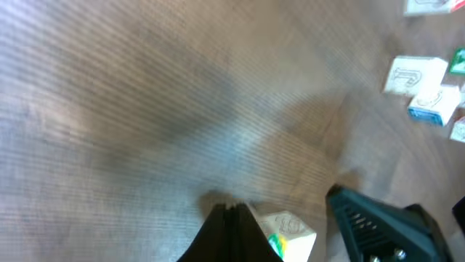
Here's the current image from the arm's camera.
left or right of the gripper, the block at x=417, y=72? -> Right.
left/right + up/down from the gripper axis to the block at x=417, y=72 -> Right 14.5 cm / up 3.3 cm.
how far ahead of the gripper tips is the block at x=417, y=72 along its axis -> 11.5 cm.
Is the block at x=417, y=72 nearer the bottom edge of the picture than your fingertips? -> No.
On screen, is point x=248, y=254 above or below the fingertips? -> Below.
